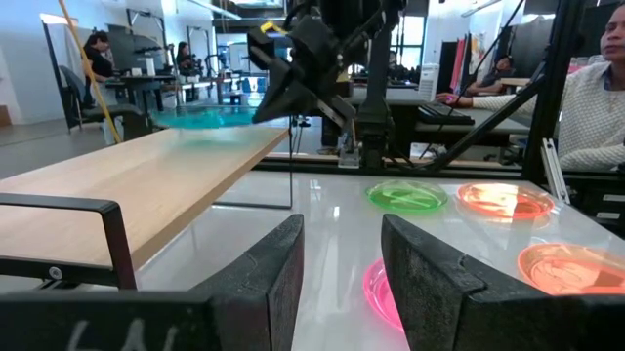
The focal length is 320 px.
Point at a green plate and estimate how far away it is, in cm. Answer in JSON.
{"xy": [413, 196], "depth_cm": 61.5}
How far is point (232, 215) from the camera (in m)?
0.542
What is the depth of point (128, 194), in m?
0.248
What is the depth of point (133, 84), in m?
3.363
